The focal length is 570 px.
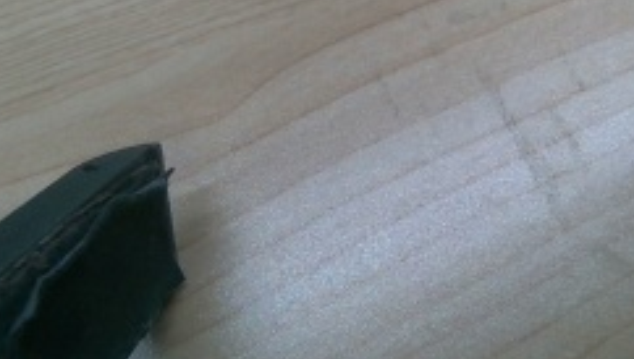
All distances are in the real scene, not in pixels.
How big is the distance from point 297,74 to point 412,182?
32mm

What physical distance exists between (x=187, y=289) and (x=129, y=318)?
2.3 cm

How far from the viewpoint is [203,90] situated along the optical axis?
0.380ft

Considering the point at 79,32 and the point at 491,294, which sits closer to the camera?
the point at 491,294

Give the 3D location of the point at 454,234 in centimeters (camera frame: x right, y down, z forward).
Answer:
(2.5, 1.0, 10.0)

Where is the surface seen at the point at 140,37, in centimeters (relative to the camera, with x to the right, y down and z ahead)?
(-3.6, -3.0, 12.2)

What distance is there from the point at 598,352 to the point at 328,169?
56 mm

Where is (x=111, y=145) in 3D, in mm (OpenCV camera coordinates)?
(-39, -7, 115)

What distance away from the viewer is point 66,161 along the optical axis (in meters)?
0.115

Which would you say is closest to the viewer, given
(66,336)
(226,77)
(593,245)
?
(66,336)

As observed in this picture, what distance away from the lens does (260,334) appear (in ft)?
0.327

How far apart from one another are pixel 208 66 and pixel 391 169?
0.142ft

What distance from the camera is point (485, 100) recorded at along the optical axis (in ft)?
0.352

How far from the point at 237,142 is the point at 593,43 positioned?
0.074 meters

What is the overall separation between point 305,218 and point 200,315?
2.4 cm

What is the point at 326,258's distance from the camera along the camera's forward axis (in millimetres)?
102

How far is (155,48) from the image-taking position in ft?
0.395

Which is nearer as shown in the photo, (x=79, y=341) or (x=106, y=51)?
(x=79, y=341)

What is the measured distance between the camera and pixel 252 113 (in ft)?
0.370

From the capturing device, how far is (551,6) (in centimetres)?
11.2

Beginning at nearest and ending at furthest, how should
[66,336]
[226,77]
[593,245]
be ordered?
[66,336] → [593,245] → [226,77]

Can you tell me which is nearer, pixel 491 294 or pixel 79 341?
pixel 79 341

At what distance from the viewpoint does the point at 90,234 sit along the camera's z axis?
0.072m
